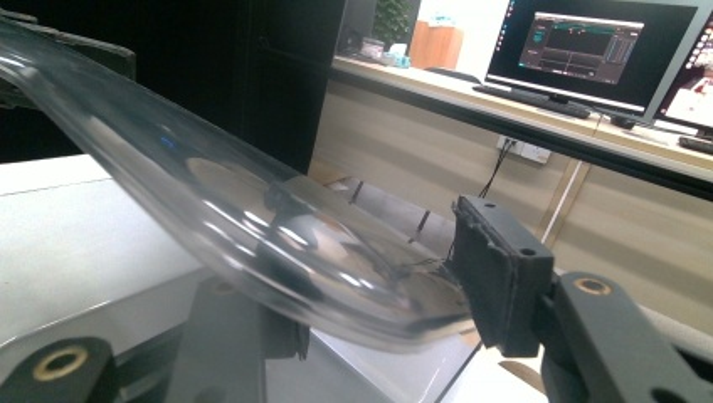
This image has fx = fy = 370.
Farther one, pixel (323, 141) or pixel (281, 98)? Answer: Pixel (323, 141)
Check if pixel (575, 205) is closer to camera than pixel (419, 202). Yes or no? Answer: Yes
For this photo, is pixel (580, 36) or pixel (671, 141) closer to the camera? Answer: Pixel (671, 141)
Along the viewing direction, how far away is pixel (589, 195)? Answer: 1.19 metres
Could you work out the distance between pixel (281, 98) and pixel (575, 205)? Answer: 1.11 metres
